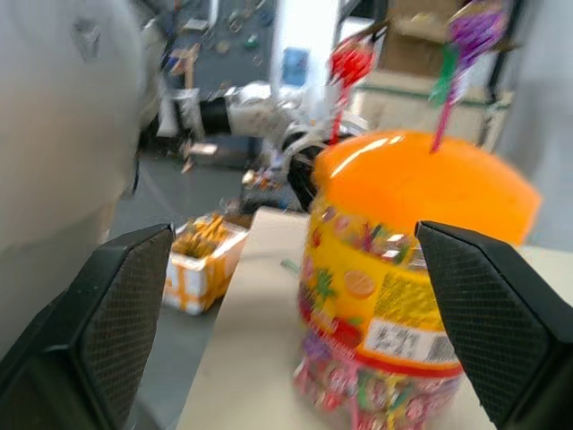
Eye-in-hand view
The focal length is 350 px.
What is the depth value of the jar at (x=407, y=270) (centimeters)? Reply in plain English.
The distance between the lens and the jar at (x=407, y=270) is 19.4 centimetres.

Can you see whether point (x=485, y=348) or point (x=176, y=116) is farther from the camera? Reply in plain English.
Given point (x=485, y=348) and point (x=176, y=116), the farther one from the lens is point (x=176, y=116).

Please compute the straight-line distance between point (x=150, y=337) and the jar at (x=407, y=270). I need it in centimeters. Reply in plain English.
The distance separating point (x=150, y=337) and the jar at (x=407, y=270) is roughly 15.0 centimetres.

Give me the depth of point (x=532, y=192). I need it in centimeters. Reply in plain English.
Measured from the camera, point (x=532, y=192) is 20.6 centimetres away.

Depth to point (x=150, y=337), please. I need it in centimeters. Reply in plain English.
The camera is separated from point (x=150, y=337) by 8.3 centimetres.

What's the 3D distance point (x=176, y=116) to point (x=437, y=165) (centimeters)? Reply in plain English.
The straight-line distance between point (x=176, y=116) and point (x=437, y=165) is 31.5 centimetres.

